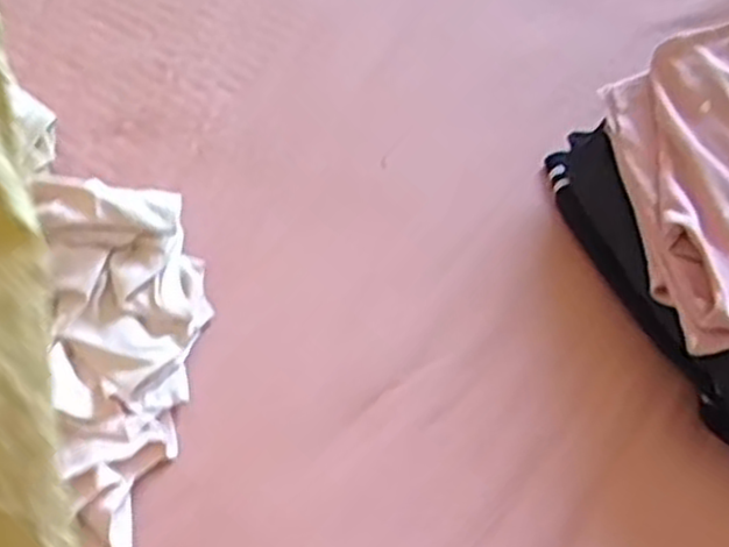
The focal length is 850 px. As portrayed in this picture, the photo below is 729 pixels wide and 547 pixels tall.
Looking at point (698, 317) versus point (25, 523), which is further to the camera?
point (698, 317)

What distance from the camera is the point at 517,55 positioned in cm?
95.1

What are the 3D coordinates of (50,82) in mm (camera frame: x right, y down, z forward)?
(-332, -202, 870)

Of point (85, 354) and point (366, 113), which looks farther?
point (366, 113)

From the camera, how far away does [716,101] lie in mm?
729

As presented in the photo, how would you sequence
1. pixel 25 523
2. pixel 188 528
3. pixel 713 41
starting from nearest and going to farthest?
pixel 25 523 → pixel 188 528 → pixel 713 41

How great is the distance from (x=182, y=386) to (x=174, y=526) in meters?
0.108

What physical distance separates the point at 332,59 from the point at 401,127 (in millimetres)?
115

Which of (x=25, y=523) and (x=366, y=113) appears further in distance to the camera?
(x=366, y=113)

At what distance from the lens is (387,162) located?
2.766 feet

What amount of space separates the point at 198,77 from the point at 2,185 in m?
0.641

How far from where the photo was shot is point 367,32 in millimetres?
940

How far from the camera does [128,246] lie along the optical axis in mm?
702

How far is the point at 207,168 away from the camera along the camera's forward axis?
840 mm

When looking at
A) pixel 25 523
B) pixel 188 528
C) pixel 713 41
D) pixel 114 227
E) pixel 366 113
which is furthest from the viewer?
pixel 366 113

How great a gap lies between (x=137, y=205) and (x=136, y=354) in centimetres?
12.8

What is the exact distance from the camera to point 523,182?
84.2 cm

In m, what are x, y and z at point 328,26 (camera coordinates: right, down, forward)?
(-0.041, -0.276, 0.935)

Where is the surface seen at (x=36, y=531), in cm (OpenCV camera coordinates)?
(-12.3, 9.6, 31.5)

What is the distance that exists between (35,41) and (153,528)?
0.574 metres

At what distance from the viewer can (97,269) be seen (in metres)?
0.677

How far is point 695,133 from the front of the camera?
0.721 m

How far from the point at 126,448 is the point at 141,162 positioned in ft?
1.058
